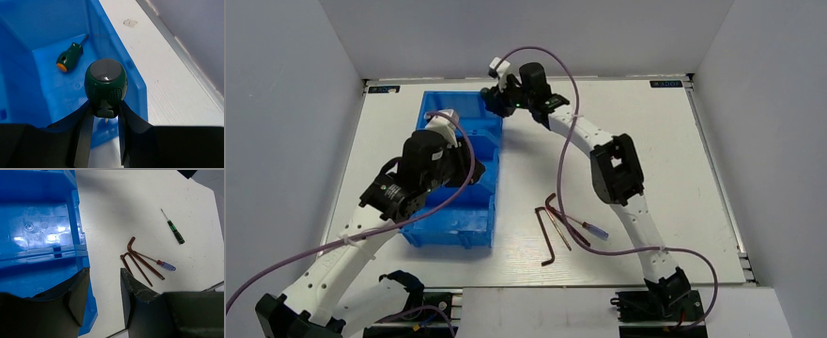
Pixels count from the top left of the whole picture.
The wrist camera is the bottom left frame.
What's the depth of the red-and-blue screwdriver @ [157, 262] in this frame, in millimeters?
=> 451
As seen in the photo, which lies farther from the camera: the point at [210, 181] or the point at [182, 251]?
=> point at [182, 251]
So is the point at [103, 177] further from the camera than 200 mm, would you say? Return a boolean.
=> true
